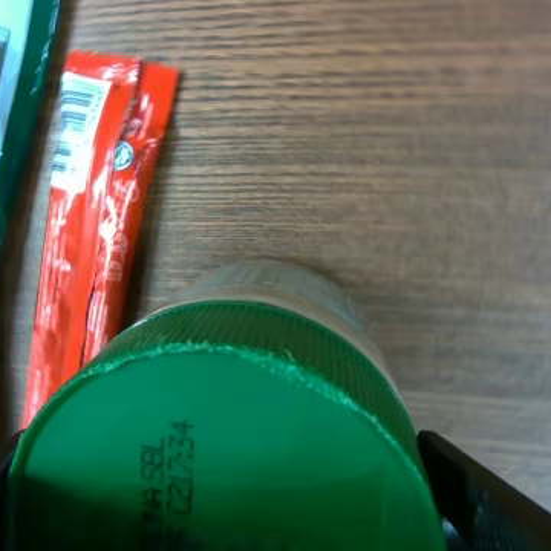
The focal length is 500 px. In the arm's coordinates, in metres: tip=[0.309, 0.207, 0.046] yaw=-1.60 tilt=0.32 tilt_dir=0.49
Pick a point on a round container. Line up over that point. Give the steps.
Round container: pixel (224, 441)
Going straight down, the gripper lands at: (226, 456)
Gap right in the picture ≈ 0.004 m
Gap up in the picture ≈ 0.017 m
Picture right, in the arm's axes = (cos(yaw), sin(yaw)) = (cos(-1.60), sin(-1.60)) = (-0.029, -1.000)
Picture up, in the arm's axes = (-sin(yaw), cos(yaw)) = (1.000, -0.029)
Move = gap right × picture right + gap up × picture up = 0.004 × (-0.029, -1.000) + 0.017 × (1.000, -0.029) = (0.017, -0.004) m
Target = tip + move = (0.309, 0.207) + (0.017, -0.004) = (0.326, 0.203) m
Distance to move = √(0.017² + (-0.004)²) = 0.017 m
Lined up to begin with (within 0.02 m)? 0.017 < 0.02, so yes
